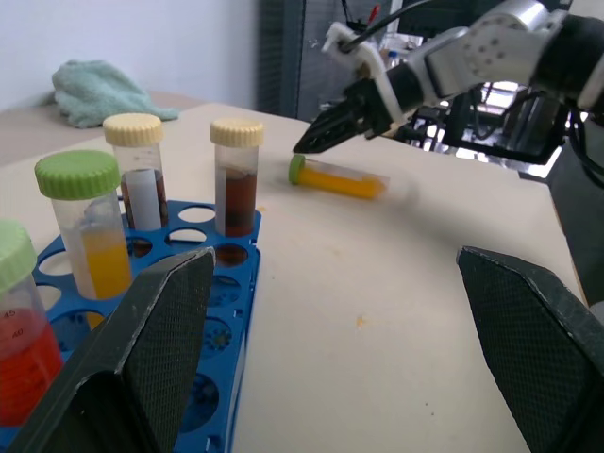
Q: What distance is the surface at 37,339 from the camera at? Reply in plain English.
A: Estimated at 135 mm.
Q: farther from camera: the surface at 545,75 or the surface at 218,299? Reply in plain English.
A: I think the surface at 545,75.
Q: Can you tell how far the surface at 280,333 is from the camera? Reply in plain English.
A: Roughly 248 mm from the viewpoint.
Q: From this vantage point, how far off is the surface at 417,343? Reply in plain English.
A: Looks like 250 mm.
